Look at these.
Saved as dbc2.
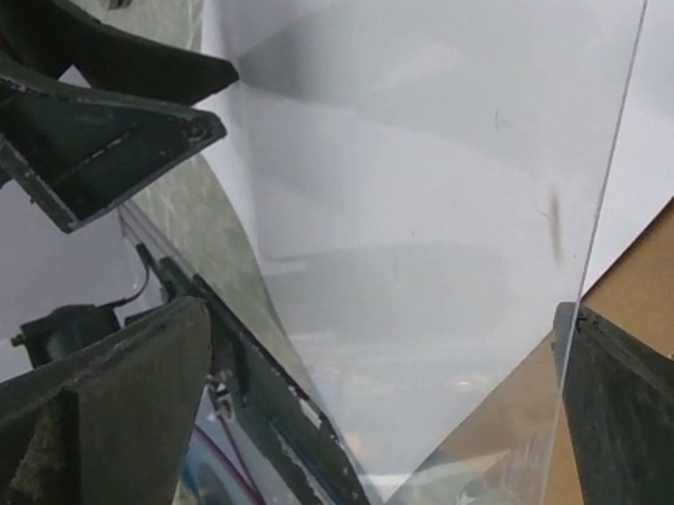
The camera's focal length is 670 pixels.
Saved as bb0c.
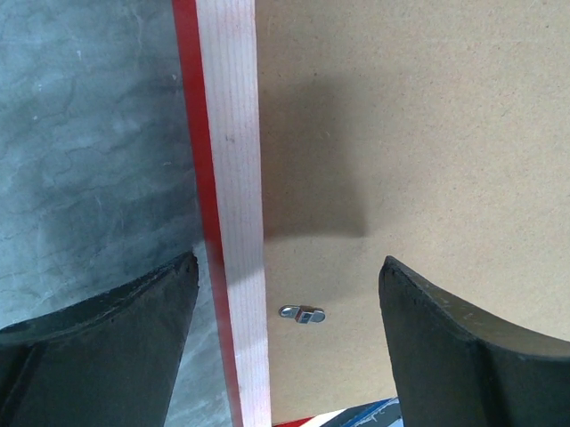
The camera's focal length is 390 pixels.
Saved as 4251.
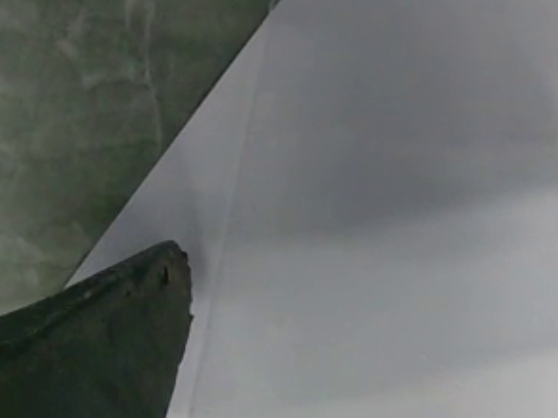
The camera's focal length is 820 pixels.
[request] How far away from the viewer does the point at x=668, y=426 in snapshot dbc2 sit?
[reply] 81 mm from the camera.
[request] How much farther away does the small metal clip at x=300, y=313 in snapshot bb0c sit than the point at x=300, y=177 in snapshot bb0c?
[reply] 38 mm behind.
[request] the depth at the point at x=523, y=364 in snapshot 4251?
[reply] The depth is 198 mm.
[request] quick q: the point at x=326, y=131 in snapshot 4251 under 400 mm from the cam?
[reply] yes
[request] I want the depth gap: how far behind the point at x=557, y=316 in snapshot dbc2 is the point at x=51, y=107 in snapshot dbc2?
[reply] It's 84 mm deeper.
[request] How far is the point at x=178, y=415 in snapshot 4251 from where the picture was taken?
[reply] Maybe 189 mm.
